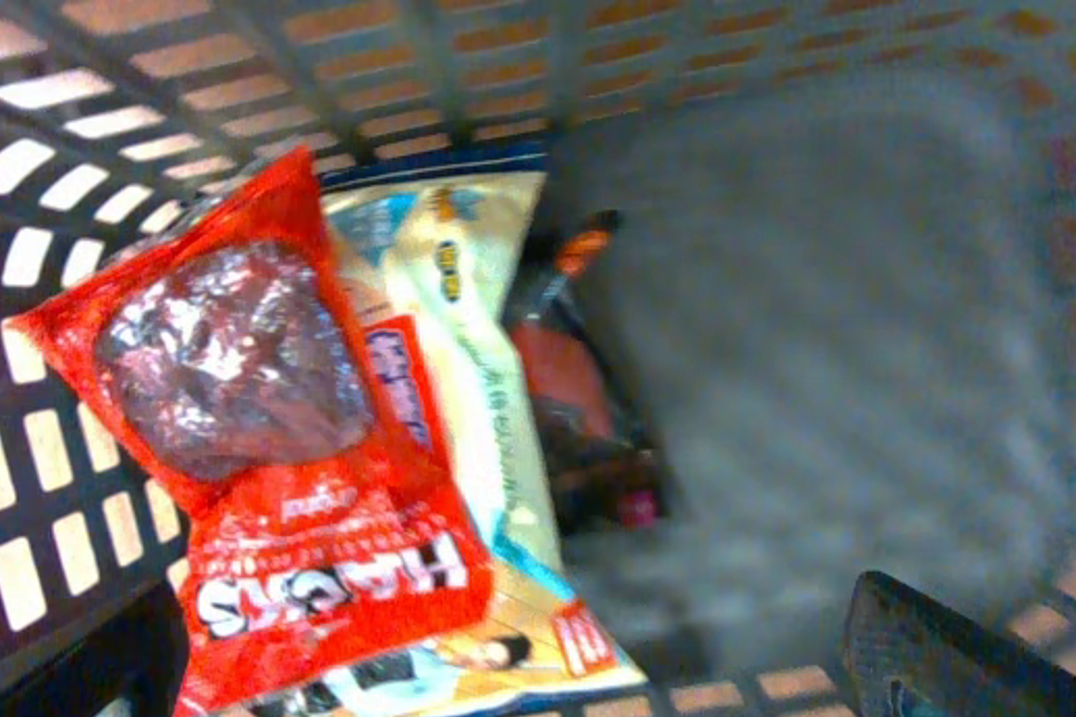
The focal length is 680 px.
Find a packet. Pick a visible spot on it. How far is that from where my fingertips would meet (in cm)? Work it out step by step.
Where the fingertips would meet: pixel (513, 614), depth ≈ 9.5 cm
Packet: pixel (202, 343), depth ≈ 19.2 cm
Ahead = object depth − fingertip depth = 19.2 − 9.5 = 9.7 cm
Right of the fingertips ≈ -9.0 cm
Down from the fingertips ≈ -4.3 cm
Straight-line distance = √(ahead² + right² + down²) = √(9.7² + (-9.0)² + (-4.3)²) = 13.9 cm
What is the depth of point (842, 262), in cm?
27.0
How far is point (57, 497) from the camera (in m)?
0.214
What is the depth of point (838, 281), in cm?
27.1
